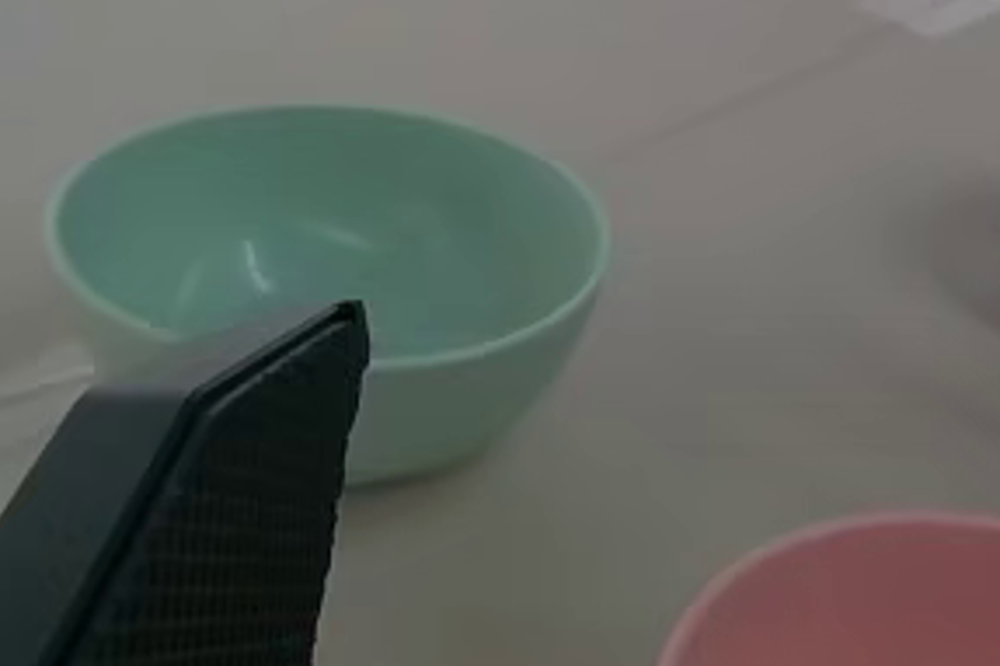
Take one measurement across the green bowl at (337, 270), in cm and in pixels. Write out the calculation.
Real size ~ 13.0 cm
Opposite edges: (87, 161), (560, 368)
Apparent size = sqrt((560 - 87)**2 + (368 - 161)**2) = 516 px
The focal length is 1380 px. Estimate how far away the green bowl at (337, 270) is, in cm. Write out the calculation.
Distance from the camera = focal length * real size / apparent size = 1380 * 13.0 / 516 = 34.8 cm
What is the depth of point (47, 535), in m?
0.066
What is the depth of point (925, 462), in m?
0.369
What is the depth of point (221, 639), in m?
0.075
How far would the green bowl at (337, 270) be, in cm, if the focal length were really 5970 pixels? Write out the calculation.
Distance from the camera = focal length * real size / apparent size = 5970 * 13.0 / 516 = 150.4 cm
